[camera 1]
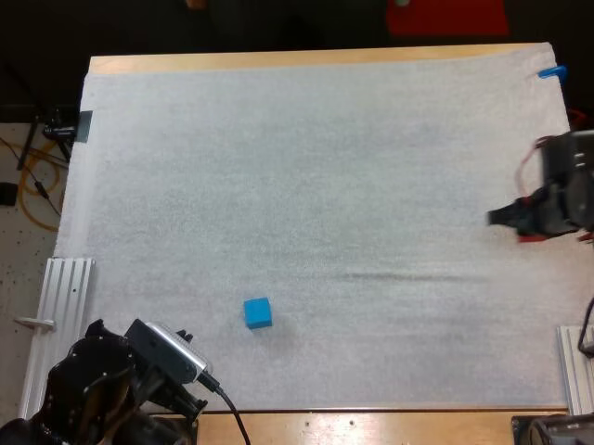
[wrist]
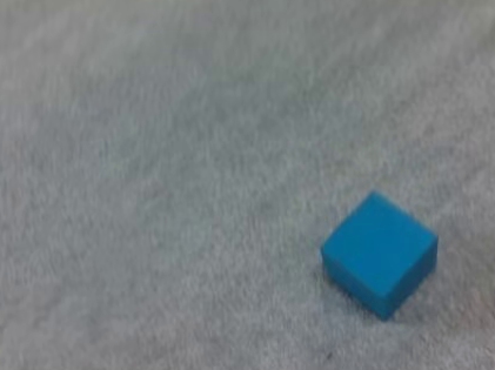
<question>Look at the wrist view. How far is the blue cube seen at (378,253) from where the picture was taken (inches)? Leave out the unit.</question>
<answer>11.2</answer>
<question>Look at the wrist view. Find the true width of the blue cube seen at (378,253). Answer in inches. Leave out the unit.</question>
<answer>1.7</answer>
